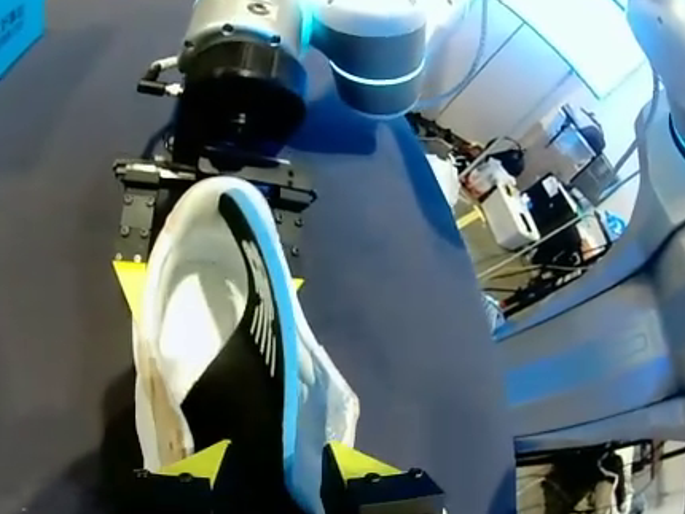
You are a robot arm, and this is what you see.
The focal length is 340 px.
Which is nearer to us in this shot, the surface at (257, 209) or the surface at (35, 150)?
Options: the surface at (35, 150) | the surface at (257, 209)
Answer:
the surface at (257, 209)
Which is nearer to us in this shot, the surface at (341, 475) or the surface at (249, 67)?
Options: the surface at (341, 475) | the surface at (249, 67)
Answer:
the surface at (341, 475)
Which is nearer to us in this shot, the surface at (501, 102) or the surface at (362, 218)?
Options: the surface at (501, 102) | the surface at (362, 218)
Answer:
the surface at (362, 218)
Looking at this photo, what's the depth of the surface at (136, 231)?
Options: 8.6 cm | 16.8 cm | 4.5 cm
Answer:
16.8 cm
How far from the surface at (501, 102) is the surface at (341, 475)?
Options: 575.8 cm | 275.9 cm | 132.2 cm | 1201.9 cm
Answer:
275.9 cm
